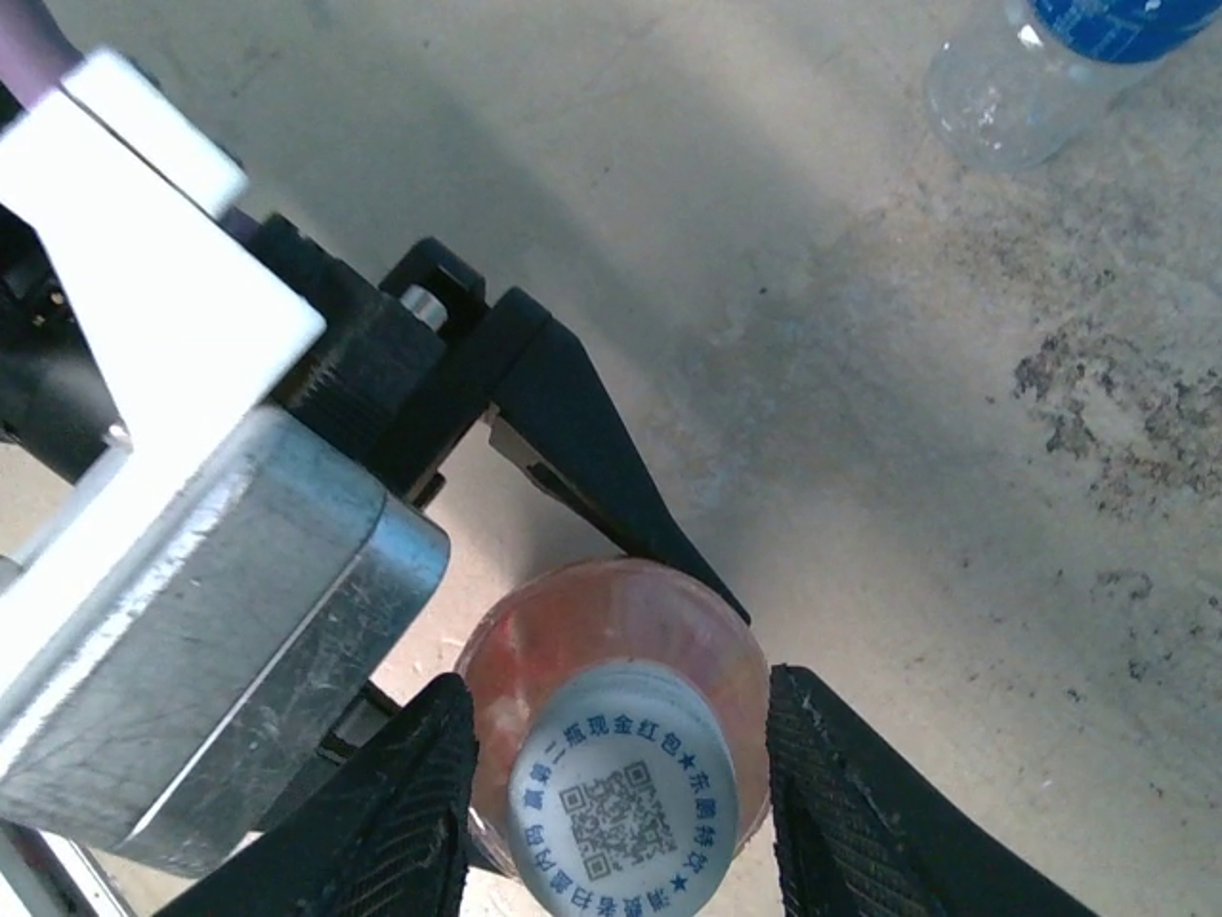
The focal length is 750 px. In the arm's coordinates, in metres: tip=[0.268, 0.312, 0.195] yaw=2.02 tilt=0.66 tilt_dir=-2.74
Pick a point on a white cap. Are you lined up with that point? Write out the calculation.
White cap: at (621, 782)
Going straight down, the gripper lands at: (622, 709)
Offset right in the picture ≈ 0.001 m
Offset up in the picture ≈ -0.008 m
Picture right, in the arm's axes = (cos(yaw), sin(yaw)) = (cos(2.02), sin(2.02)) = (-0.434, 0.901)
Picture up, in the arm's axes = (-sin(yaw), cos(yaw)) = (-0.901, -0.434)
Move = offset right · picture right + offset up · picture up = 0.001 · (-0.434, 0.901) + (-0.008) · (-0.901, -0.434) = (0.007, 0.004) m
Target = tip + move = (0.268, 0.312) + (0.007, 0.004) = (0.275, 0.316) m
Distance to move = √(0.007² + 0.004²) = 0.008 m
Lined up (within 0.02 m)? 0.008 < 0.02, so yes
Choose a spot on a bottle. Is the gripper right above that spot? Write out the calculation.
Bottle: at (1028, 71)
Going straight down, the gripper lands at: (622, 709)
Offset right in the picture ≈ 0.146 m
Offset up in the picture ≈ 0.190 m
Picture right, in the arm's axes = (cos(yaw), sin(yaw)) = (cos(2.02), sin(2.02)) = (-0.434, 0.901)
Picture up, in the arm's axes = (-sin(yaw), cos(yaw)) = (-0.901, -0.434)
Move = offset right · picture right + offset up · picture up = 0.146 · (-0.434, 0.901) + 0.190 · (-0.901, -0.434) = (-0.235, 0.049) m
Target = tip + move = (0.268, 0.312) + (-0.235, 0.049) = (0.033, 0.361) m
Distance to move = √((-0.235)² + 0.049²) = 0.240 m
Lined up (within 0.02 m)? 0.240 ≥ 0.02, so no
